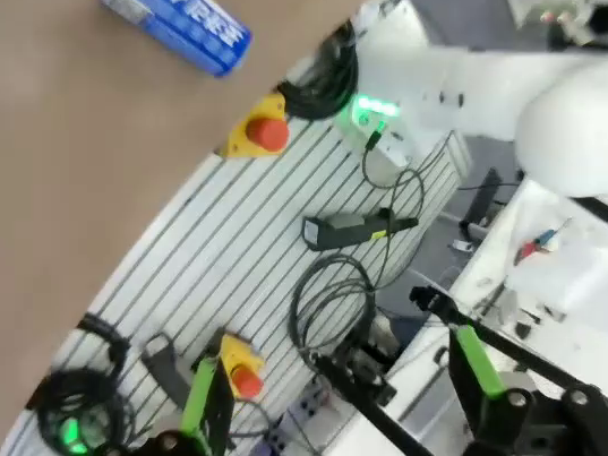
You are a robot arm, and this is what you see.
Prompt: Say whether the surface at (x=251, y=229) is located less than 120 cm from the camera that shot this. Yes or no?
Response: yes

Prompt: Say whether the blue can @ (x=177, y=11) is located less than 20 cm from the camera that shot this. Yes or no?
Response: no

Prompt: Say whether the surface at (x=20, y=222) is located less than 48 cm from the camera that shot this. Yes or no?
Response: yes

